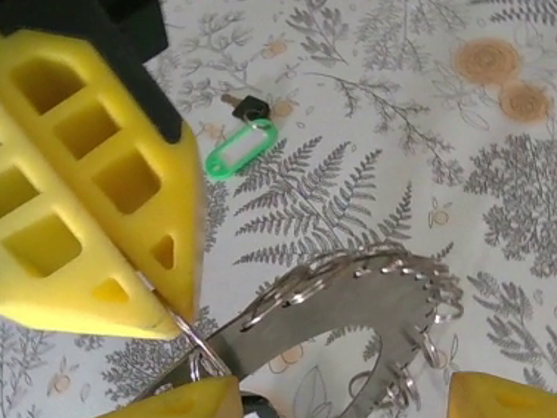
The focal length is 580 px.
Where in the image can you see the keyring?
[334,309]

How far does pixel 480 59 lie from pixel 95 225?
29.6cm

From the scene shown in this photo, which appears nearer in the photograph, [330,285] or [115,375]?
[330,285]

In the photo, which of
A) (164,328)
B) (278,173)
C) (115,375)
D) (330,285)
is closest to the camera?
(164,328)

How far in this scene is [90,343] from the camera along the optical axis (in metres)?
0.30

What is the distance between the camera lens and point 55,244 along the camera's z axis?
114mm

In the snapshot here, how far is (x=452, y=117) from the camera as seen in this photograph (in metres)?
0.32

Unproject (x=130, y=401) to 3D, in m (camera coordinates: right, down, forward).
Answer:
(-0.068, 0.089, 0.280)

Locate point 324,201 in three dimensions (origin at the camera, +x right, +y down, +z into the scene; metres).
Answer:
(0.025, -0.004, 0.314)

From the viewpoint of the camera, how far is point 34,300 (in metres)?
0.11

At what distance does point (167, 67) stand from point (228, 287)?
0.607 ft

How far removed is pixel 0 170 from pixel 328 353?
0.623 feet

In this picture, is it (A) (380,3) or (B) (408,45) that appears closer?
(B) (408,45)

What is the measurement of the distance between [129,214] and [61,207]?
0.48 inches

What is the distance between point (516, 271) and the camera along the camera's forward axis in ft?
0.86

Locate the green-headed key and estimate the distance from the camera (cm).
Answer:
[243,146], 34.4 cm

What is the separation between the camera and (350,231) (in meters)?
0.30

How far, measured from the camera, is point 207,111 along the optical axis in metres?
0.38

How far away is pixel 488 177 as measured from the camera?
0.968ft
